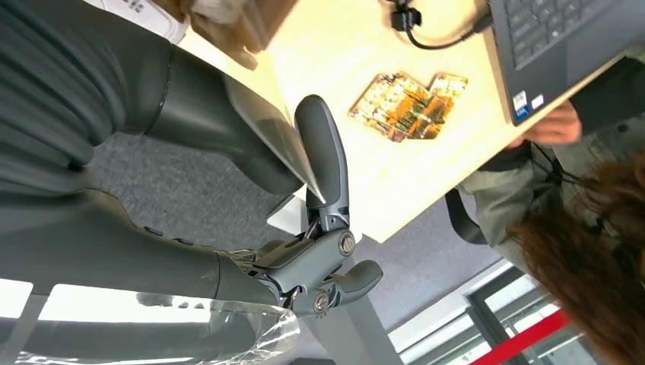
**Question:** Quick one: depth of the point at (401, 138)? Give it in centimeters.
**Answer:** 40.9

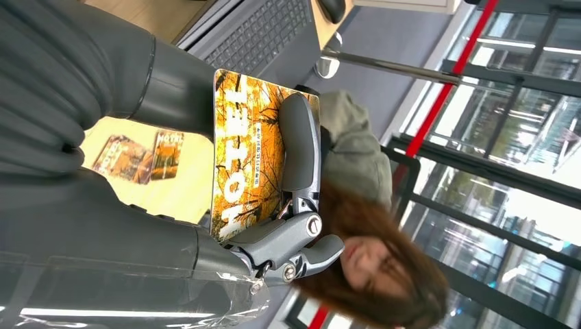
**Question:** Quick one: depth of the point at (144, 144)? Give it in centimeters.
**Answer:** 46.9

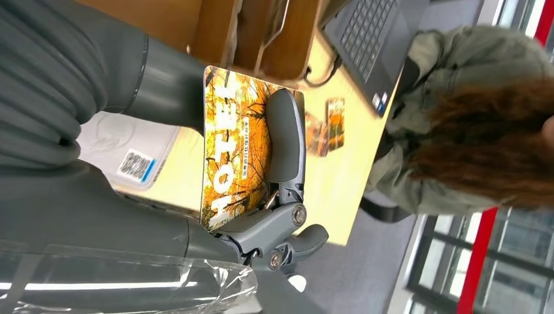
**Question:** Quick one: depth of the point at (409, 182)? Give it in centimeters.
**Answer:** 81.7

